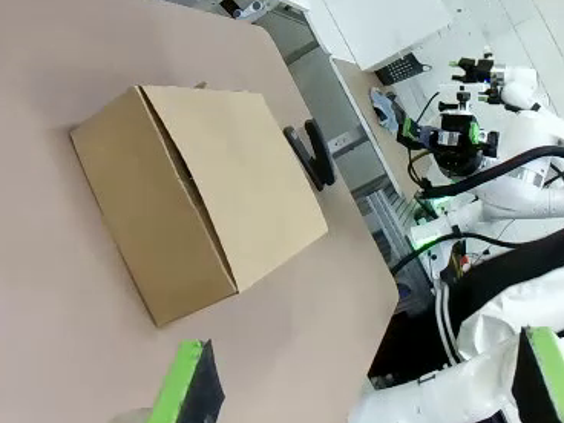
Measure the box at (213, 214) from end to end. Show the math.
Physical size ≈ 18.4 cm
Edges: (150, 86), (249, 288)
Size in pixels = √((249 - 150)² + (288 - 86)²) = 225 px
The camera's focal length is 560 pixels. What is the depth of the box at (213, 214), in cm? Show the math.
Depth = focal length · physical size / size in pixels = 560 · 18.4 / 225 = 45.8 cm
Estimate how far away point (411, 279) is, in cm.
190.7
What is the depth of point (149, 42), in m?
0.64
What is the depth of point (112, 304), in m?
0.40
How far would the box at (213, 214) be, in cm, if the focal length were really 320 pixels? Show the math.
Depth = focal length · physical size / size in pixels = 320 · 18.4 / 225 = 26.2 cm
